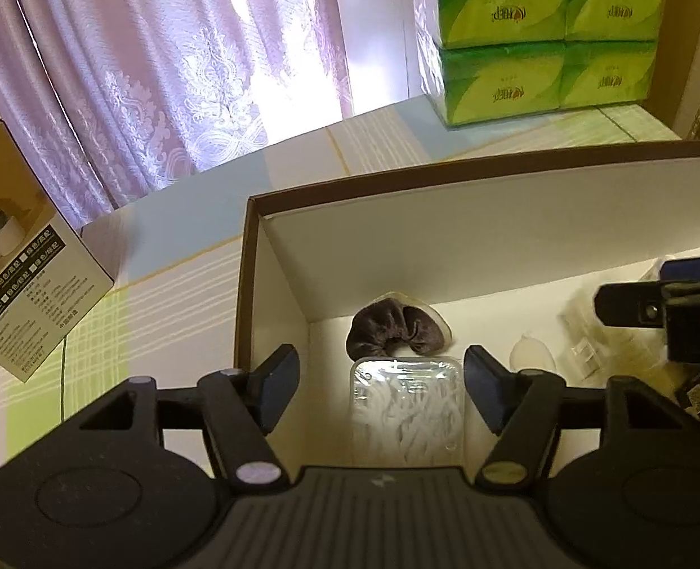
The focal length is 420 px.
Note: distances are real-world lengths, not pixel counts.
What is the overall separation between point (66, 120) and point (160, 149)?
325mm

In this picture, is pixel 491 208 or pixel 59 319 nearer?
pixel 491 208

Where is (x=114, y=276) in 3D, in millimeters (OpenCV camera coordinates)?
(-218, -4, 344)

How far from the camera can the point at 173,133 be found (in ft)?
3.822

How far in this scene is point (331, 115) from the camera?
50.53 inches

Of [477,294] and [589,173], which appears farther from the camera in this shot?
[477,294]

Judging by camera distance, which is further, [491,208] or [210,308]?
[210,308]

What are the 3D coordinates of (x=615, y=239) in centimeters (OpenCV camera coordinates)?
(17.7, -2.8, 24.1)

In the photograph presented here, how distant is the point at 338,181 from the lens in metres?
0.195

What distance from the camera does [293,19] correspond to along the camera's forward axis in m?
1.016

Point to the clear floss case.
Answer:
[407, 413]

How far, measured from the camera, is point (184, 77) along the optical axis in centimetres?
104.6

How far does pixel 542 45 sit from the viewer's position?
1.069ft

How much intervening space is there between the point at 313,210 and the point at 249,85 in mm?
1127

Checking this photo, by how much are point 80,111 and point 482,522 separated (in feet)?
4.205

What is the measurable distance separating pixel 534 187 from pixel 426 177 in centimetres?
6.0

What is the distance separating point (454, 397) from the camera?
205 mm

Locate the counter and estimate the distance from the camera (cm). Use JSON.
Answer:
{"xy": [172, 297], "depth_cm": 32.2}

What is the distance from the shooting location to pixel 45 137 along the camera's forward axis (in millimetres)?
919

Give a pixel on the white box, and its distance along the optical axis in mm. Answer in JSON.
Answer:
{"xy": [499, 224], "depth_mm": 221}
